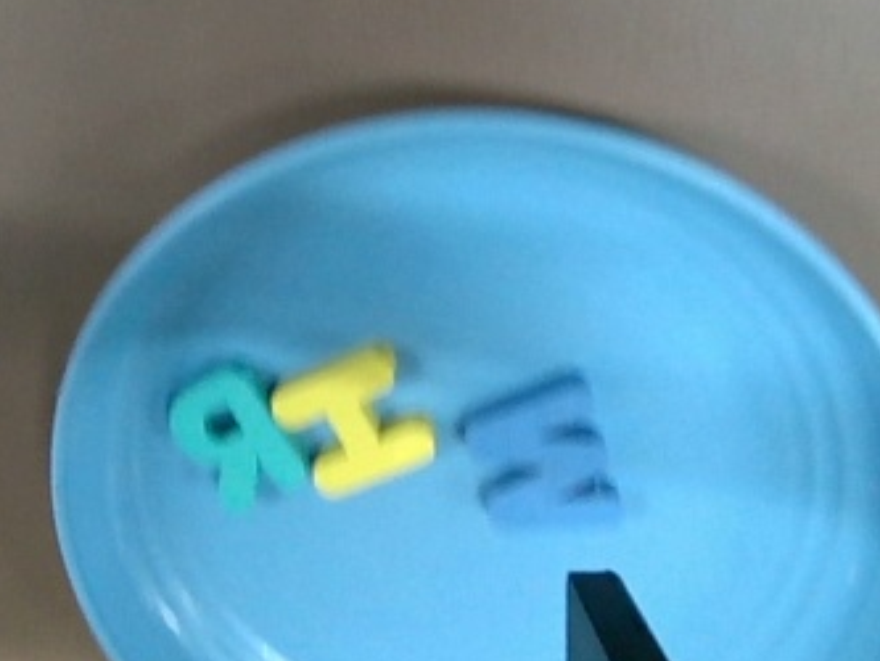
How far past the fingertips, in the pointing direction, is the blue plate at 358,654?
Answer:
9.5 centimetres
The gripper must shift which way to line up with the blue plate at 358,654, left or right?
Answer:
Right
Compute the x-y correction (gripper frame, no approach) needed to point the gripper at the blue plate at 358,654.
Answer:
1.7 centimetres right, 6.6 centimetres down
